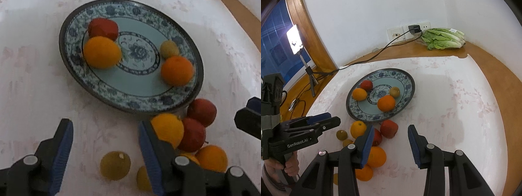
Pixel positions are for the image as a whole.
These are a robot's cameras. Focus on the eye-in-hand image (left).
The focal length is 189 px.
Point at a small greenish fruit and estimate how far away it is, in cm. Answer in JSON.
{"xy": [169, 49], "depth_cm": 21.9}
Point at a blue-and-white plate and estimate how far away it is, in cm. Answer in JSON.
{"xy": [137, 82], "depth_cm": 19.8}
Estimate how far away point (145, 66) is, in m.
0.214
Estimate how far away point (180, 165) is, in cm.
7.1
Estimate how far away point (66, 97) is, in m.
0.177
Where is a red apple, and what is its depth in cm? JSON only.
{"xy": [103, 28], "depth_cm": 19.9}
